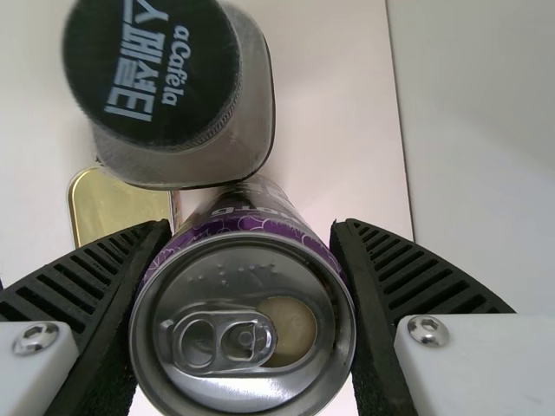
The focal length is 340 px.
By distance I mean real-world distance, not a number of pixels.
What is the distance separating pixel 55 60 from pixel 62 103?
27 millimetres

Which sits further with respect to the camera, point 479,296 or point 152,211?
point 152,211

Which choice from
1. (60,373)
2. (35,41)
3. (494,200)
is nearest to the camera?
(60,373)

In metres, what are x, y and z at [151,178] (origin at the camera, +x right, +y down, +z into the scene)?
(-0.044, -0.010, 0.118)

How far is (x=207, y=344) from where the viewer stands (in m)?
0.080

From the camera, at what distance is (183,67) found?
7.5 cm

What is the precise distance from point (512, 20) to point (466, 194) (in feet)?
0.308

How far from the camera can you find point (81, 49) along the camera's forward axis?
7.3 cm

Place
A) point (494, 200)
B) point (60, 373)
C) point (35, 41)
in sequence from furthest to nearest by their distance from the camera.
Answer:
point (35, 41) > point (494, 200) > point (60, 373)

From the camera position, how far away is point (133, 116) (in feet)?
0.250

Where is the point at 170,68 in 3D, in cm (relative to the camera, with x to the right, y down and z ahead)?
(-2.4, -3.1, 7.5)

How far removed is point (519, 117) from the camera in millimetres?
159

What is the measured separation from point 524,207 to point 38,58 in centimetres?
29.6

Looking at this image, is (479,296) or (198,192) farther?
(198,192)

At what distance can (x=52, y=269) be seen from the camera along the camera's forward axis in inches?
3.26

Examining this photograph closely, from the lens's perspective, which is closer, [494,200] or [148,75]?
[148,75]

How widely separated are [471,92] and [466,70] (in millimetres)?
12

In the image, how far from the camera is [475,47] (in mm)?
176

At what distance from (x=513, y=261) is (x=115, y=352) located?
0.637ft

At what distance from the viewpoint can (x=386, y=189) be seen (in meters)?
0.261

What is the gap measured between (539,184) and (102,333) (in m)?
0.184

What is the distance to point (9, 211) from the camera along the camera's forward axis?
22.7 centimetres

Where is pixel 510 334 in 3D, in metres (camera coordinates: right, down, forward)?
(0.043, 0.023, 0.062)
